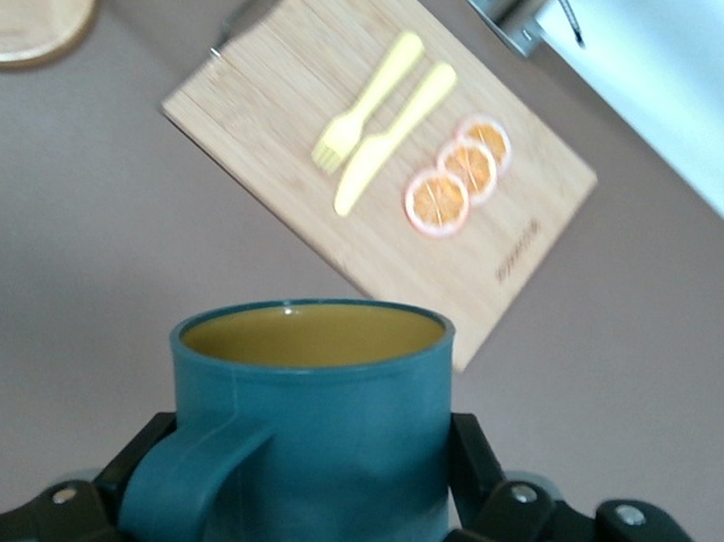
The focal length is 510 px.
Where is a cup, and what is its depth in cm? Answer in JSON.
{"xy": [303, 456], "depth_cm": 11.0}
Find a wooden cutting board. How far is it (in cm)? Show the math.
Pixel: (256, 107)
Edge pixels: (256, 23), (526, 279)
Apparent span = sqrt((526 - 256)^2 + (279 - 23)^2) = 372 px
Physical span ≈ 32.3 cm
Distance = focal length * physical span / apparent span = 510 * 32.3 / 372 = 44.3 cm
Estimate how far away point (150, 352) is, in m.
0.39
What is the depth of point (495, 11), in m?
0.49
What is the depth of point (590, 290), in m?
0.49
